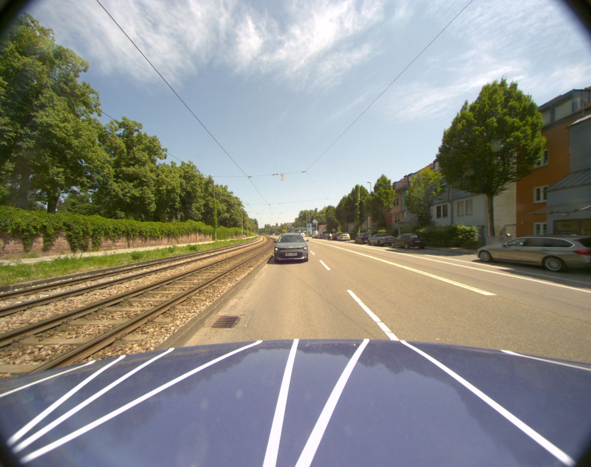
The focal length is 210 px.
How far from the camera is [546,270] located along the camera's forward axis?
8677 mm

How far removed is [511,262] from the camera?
10053 millimetres

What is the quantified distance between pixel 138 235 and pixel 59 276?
626 inches

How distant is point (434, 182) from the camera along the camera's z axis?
22863 millimetres

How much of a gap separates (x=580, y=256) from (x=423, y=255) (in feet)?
26.1

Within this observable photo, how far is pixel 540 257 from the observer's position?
29.1ft

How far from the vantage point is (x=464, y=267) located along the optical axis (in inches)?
409

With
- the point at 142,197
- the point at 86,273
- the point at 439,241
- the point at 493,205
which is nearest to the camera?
the point at 86,273

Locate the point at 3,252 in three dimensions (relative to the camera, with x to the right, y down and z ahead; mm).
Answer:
(-15872, 927, 11257)

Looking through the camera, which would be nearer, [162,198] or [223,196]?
[162,198]

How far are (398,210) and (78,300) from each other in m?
39.1

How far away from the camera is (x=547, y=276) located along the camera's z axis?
8.44 metres

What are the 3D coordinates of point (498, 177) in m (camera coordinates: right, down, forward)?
(14.75, -4.25, 15.18)

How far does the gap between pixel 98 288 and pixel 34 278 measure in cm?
217

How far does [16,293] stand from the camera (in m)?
5.87

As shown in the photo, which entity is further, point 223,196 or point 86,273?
point 223,196

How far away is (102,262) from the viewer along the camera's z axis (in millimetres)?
10540

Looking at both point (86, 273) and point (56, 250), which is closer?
point (86, 273)

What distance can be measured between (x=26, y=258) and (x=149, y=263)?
7797 millimetres

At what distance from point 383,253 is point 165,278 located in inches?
565

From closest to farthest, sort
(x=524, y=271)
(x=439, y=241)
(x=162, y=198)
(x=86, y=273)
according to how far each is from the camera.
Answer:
(x=86, y=273) < (x=524, y=271) < (x=439, y=241) < (x=162, y=198)

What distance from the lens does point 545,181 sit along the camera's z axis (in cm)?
1541

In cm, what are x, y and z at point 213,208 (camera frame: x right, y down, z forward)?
(-1955, -636, 4909)
